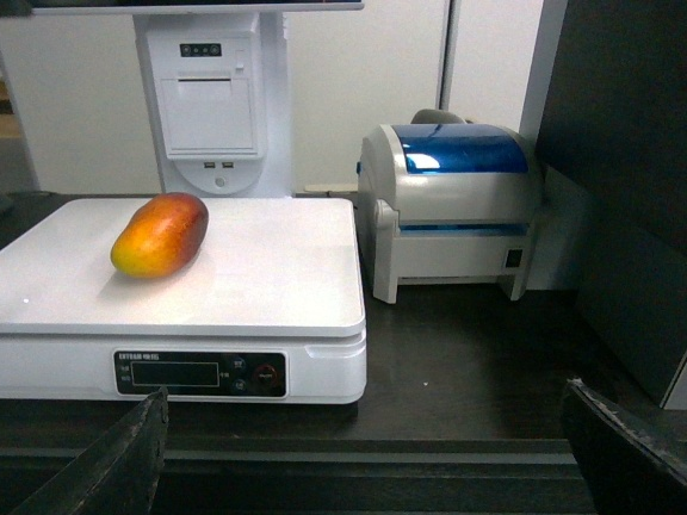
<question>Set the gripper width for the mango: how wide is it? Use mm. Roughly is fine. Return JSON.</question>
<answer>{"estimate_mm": 60}</answer>
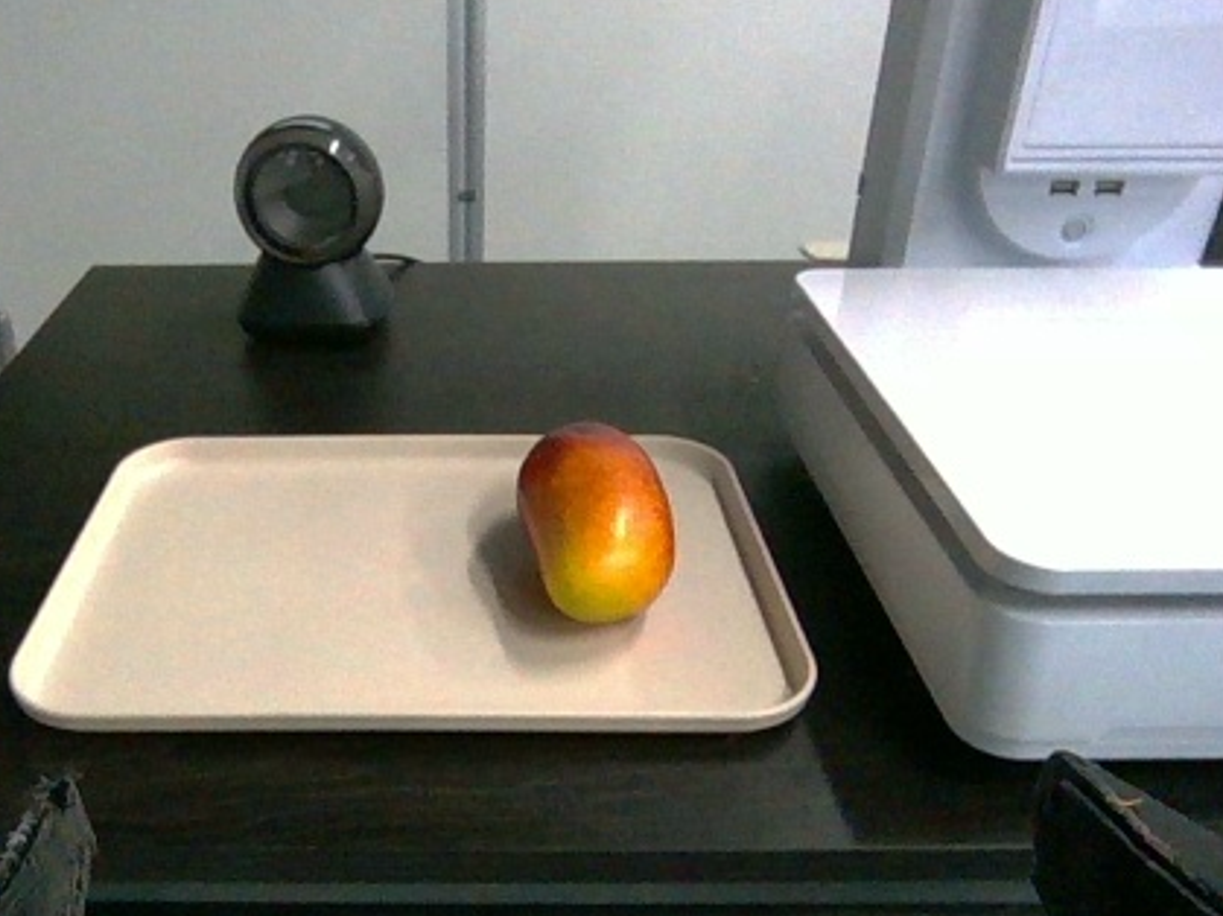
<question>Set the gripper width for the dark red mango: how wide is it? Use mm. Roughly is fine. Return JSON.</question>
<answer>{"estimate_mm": 58}</answer>
